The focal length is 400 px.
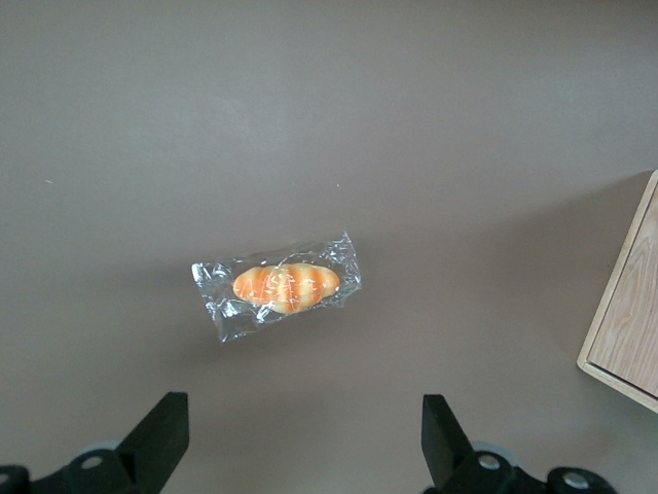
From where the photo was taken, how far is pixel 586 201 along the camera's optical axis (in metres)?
0.609

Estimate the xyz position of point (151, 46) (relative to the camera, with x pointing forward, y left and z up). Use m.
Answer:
(0.453, 0.206, 0.235)

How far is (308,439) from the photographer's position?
578mm

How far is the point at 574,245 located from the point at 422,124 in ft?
1.033

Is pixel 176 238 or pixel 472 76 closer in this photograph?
pixel 176 238

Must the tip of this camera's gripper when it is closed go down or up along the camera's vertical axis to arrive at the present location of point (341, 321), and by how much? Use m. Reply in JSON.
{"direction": "down", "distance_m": 0.044}

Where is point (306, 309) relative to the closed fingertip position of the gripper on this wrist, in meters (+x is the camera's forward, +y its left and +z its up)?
(0.368, 0.021, -0.023)

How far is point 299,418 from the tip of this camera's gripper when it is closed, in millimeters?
448

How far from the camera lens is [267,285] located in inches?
19.84

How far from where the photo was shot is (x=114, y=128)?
460 millimetres

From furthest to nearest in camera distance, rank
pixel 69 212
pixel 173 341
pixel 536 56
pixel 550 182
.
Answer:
pixel 550 182 → pixel 536 56 → pixel 173 341 → pixel 69 212

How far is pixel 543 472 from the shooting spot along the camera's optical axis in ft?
2.255

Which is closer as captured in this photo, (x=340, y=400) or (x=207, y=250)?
(x=207, y=250)

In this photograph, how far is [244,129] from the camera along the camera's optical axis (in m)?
0.489

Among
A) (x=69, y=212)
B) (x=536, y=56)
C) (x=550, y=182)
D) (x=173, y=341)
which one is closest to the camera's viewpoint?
(x=69, y=212)

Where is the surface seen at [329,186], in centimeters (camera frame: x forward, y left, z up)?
(52.4, 0.3, 8.6)

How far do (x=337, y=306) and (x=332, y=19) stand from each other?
1.205 feet

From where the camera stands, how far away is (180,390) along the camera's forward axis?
1.734 ft

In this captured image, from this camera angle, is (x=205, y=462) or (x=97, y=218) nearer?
(x=97, y=218)

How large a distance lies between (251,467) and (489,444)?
1.244ft

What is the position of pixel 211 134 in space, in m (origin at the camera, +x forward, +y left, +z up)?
(0.483, 0.146, 0.143)

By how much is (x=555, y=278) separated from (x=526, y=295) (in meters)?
0.055

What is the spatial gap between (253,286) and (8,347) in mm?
299

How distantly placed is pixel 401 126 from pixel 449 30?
0.456 ft

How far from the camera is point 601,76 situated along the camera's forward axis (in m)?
0.577

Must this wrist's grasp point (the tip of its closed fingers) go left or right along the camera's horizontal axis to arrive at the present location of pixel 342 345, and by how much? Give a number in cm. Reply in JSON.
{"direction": "right", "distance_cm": 2.8}

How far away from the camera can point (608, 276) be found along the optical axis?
0.642 meters
